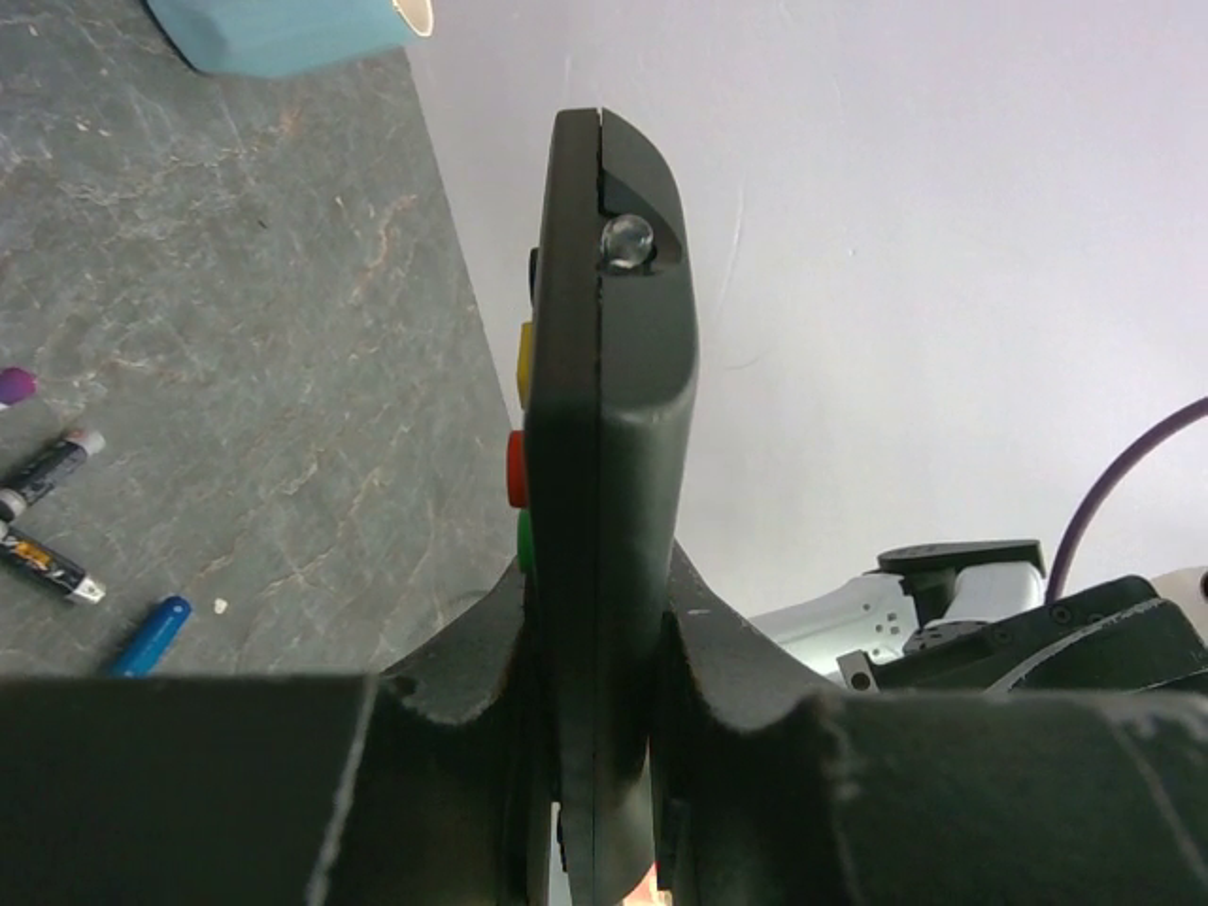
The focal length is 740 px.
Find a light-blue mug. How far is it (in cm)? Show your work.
Pixel: (270, 38)
Endpoints: (170, 38), (418, 38)
Size in the image = 418 - 170 = 248 px
Real size: about 11.2 cm
Depth = focal length * real size / size in the image = 740 * 11.2 / 248 = 33.4 cm
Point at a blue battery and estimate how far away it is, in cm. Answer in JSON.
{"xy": [170, 614], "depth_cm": 26.4}
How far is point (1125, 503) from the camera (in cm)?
76.7
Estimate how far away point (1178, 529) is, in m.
0.773
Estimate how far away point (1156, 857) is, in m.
0.030
